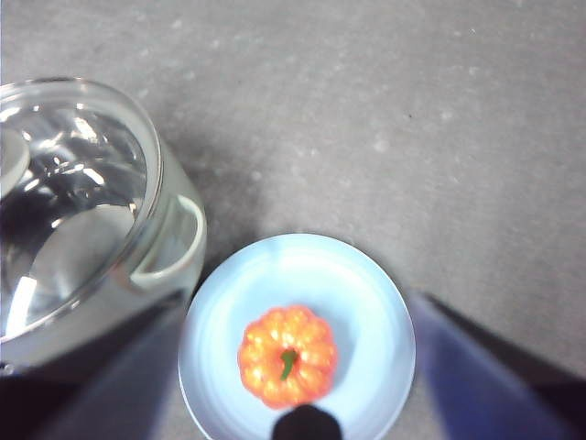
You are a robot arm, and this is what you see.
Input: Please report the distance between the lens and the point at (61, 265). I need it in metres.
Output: It's about 0.415 m away.
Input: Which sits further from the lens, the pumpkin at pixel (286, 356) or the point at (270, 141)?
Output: The point at (270, 141) is further away.
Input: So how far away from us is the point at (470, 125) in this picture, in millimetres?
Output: About 475 mm from the camera.
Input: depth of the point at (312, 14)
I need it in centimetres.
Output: Roughly 59.8 cm from the viewpoint.
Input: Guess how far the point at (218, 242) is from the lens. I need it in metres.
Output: 0.430 m from the camera.
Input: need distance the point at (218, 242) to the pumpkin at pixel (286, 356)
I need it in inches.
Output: It's about 6.3 in.
